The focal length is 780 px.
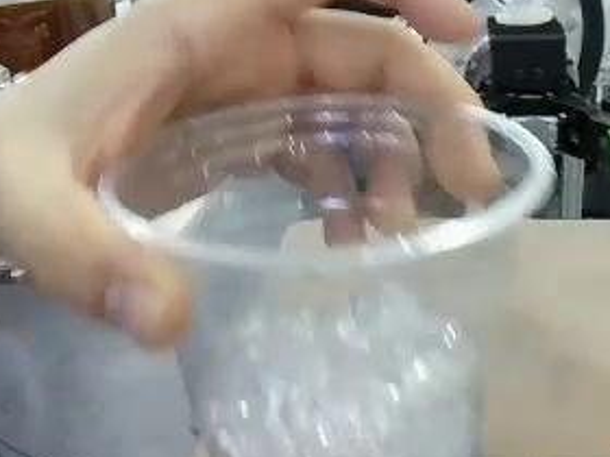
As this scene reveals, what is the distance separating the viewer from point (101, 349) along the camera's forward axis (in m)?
2.251

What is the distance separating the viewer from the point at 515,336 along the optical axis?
1.975ft

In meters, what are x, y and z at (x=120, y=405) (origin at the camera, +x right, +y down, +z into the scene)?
(-0.489, 0.457, 1.985)

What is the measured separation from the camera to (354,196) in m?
0.204

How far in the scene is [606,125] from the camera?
44.0 centimetres

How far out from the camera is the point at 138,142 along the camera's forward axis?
0.194 metres

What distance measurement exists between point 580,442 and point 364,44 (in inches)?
14.29

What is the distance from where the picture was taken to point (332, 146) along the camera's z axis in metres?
0.203

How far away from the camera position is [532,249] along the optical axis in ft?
2.425

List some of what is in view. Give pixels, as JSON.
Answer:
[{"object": "cup", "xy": [330, 425]}]

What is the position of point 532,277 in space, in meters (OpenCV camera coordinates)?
(0.206, 0.044, 0.691)

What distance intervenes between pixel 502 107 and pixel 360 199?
12.57 inches

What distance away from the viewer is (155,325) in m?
0.154

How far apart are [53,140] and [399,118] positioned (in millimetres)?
87
